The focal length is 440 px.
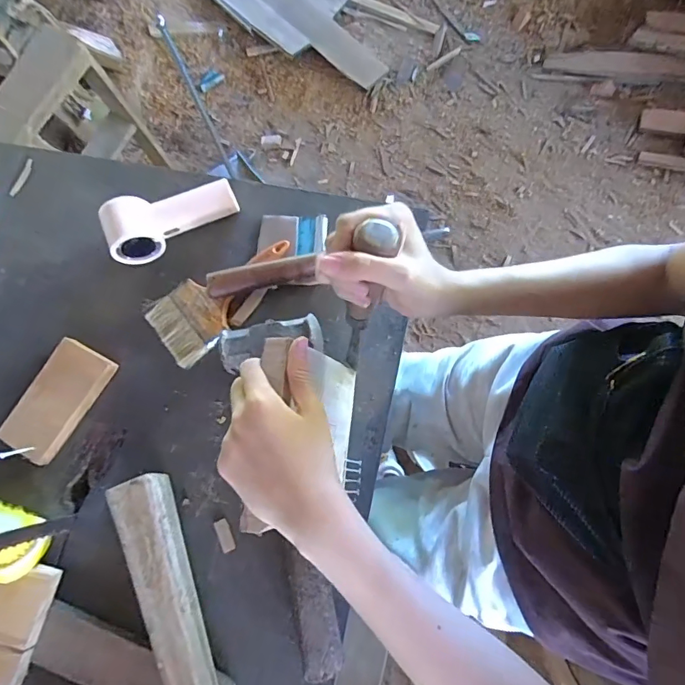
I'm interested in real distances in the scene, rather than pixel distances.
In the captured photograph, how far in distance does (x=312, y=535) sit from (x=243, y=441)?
0.077 meters

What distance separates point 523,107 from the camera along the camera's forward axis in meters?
1.443

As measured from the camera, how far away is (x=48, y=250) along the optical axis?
608mm

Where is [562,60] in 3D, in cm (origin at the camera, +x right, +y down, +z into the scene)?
(77.3, -98.7, 144.4)

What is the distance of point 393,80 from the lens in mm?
1547

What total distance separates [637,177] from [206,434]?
1499mm

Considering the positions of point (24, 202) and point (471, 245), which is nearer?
point (24, 202)

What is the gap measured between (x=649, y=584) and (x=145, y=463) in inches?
19.60

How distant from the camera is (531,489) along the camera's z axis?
39.7cm

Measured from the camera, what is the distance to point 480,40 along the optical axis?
5.064 feet

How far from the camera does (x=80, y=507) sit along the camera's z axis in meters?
0.521

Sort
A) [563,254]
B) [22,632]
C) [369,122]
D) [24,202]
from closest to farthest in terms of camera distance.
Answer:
[22,632] → [24,202] → [563,254] → [369,122]

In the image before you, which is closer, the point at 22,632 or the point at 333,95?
the point at 22,632

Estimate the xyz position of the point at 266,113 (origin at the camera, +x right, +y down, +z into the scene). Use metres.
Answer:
(-0.267, -0.833, 1.607)

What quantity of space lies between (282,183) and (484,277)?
1325 millimetres

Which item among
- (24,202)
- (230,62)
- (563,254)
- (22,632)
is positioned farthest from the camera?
(230,62)

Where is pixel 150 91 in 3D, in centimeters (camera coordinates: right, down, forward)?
(-69.6, -92.7, 167.1)

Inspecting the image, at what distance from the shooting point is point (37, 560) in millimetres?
484

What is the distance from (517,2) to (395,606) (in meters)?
1.972

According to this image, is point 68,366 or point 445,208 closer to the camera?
point 68,366

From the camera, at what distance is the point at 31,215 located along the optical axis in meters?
0.624

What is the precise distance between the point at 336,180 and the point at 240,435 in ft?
4.390

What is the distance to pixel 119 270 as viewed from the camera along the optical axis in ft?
1.934
